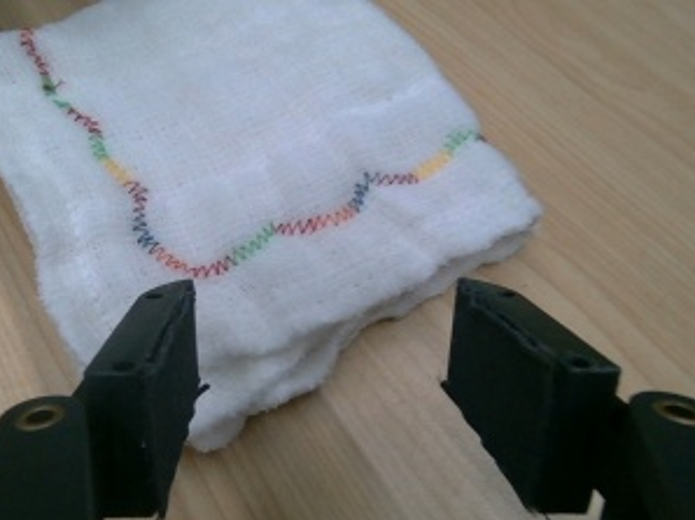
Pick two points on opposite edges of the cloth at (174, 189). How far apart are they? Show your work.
Real size ≈ 13.3 cm
Endpoints: (37, 276), (411, 39)
Size in pixels = √((411 - 37)² + (276 - 39)²) = 443 px
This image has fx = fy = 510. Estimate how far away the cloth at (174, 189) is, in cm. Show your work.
Distance from the camera = focal length · real size / size in pixels = 510 · 13.3 / 443 = 15.3 cm
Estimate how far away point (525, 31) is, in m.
0.22
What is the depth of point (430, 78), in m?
0.16
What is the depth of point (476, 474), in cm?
13.1
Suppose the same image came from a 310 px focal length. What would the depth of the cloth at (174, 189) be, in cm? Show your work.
Distance from the camera = focal length · real size / size in pixels = 310 · 13.3 / 443 = 9.3 cm
